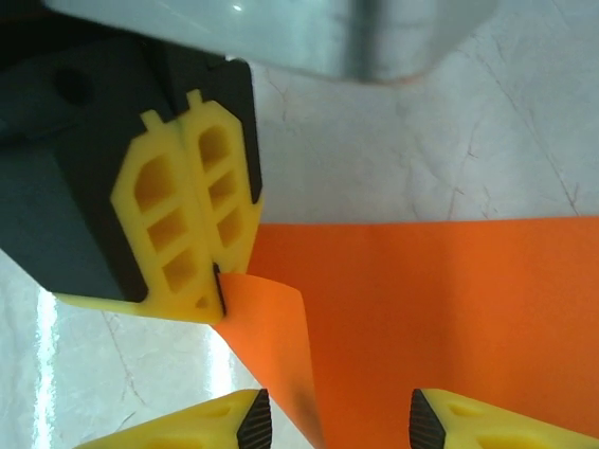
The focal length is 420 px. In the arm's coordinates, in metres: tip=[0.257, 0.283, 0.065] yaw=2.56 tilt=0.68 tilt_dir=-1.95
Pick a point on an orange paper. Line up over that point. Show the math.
Orange paper: at (544, 318)
Spot straight below the gripper: (364, 387)
Gap right in the image ~ 0.061 m
Gap up in the image ~ 0.023 m
Image right, in the arm's axes = (cos(yaw), sin(yaw)) = (cos(2.56), sin(2.56)) = (-0.836, 0.549)
Image up, in the arm's axes = (-sin(yaw), cos(yaw)) = (-0.549, -0.836)
Move = gap right * image right + gap up * image up = 0.061 * (-0.836, 0.549) + 0.023 * (-0.549, -0.836) = (-0.064, 0.014) m
New position = tip + move = (0.257, 0.283) + (-0.064, 0.014) = (0.193, 0.297) m
Distance to move = sqrt((-0.064)**2 + 0.014**2) = 0.066 m
Already lined up (within 0.02 m)? 0.066 >= 0.02, so no
